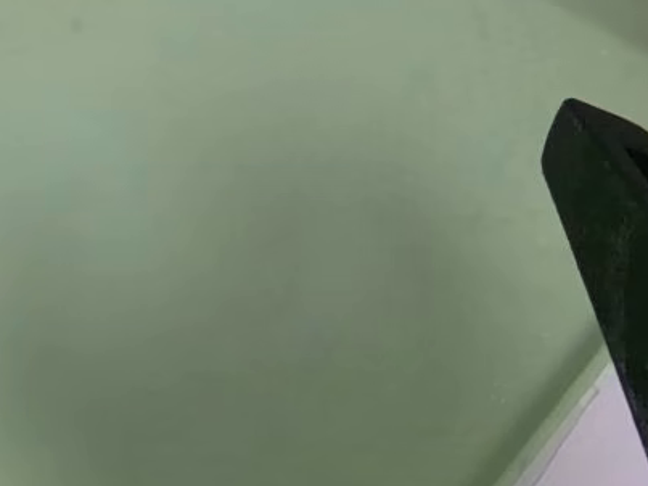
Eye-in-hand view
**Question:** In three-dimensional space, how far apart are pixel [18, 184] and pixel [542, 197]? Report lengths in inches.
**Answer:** It's about 5.3 inches.

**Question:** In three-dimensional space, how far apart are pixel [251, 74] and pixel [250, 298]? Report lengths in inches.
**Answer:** It's about 2.6 inches.

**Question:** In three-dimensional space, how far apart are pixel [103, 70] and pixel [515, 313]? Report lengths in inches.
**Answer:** It's about 5.0 inches.

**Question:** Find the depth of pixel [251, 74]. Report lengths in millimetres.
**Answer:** About 294 millimetres.

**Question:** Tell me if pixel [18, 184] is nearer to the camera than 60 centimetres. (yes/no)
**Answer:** Yes

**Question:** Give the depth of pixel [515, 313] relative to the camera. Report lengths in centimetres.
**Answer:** It's roughly 27.0 centimetres from the lens.

